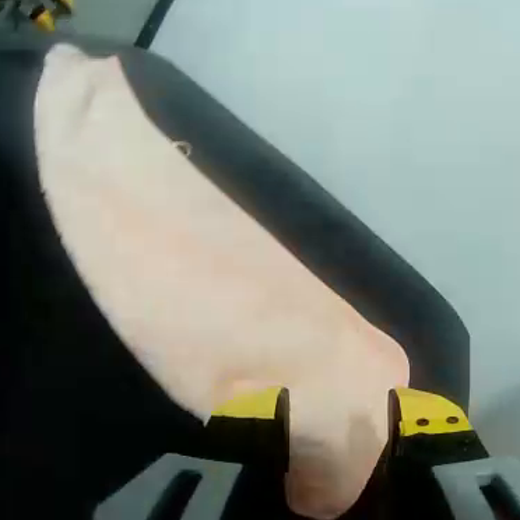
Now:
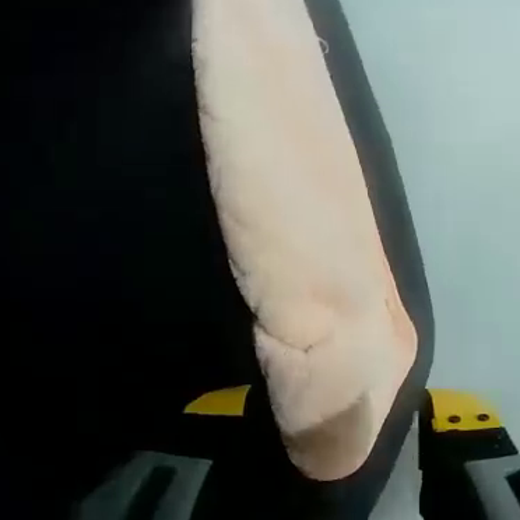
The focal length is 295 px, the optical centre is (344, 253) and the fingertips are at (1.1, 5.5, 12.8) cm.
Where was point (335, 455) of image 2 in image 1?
[327, 497]
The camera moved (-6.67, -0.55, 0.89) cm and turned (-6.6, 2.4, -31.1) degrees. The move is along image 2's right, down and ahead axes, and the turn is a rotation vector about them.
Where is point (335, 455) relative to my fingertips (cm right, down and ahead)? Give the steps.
Match in image 1: (327, 497)
Lens distortion: too large to triangulate
Depth ≈ 10.8 cm
Right of the camera ≈ -0.4 cm
Down from the camera ≈ 8.9 cm
From the fingertips = (right, down, depth) − fingertips = (-0.4, 8.9, 10.8) − (1.1, 5.5, 12.8) = (-1.5, 3.4, -2.0) cm
Between the fingers? no
